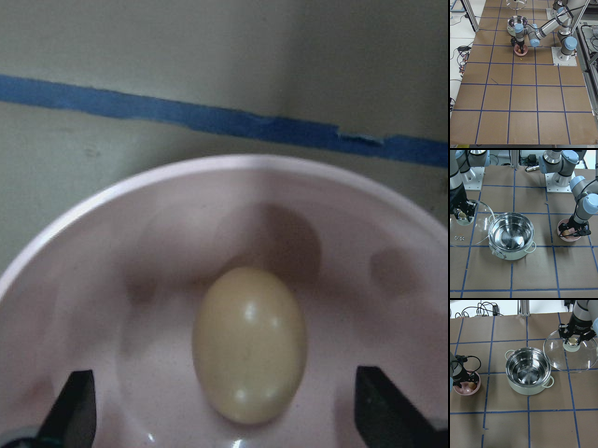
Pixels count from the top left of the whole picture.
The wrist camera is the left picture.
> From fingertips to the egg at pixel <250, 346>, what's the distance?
Measured from the fingertips, the egg at pixel <250, 346> is 0.9 in away.
